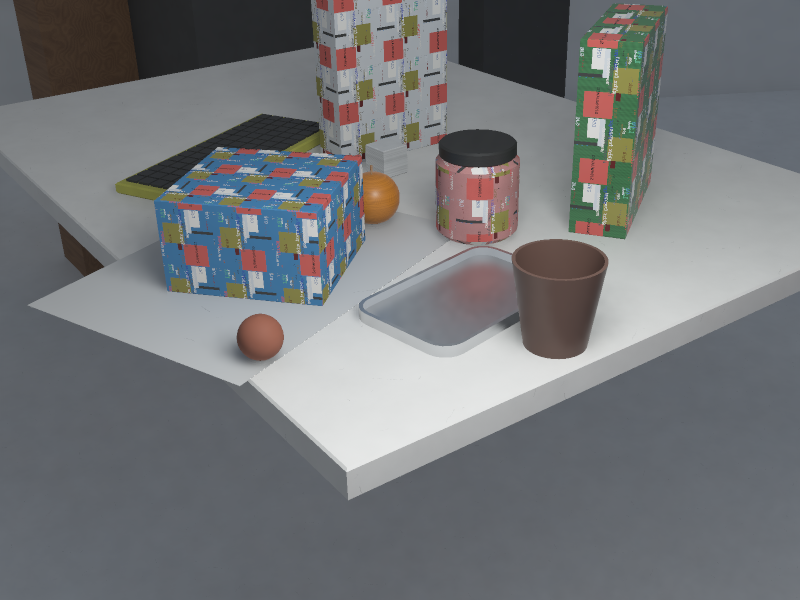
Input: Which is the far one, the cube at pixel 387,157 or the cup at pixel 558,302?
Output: the cube
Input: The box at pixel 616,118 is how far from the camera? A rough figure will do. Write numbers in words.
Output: nine hundred ninety-two millimetres
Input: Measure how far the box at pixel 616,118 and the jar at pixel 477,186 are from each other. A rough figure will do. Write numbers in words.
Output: one hundred fifty-four millimetres
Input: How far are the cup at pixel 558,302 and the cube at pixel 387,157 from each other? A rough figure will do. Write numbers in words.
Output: four hundred sixty-three millimetres
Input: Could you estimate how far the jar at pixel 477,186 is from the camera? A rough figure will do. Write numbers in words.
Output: one thousand five millimetres
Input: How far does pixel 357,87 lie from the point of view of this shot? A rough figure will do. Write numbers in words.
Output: one thousand two hundred twenty-six millimetres
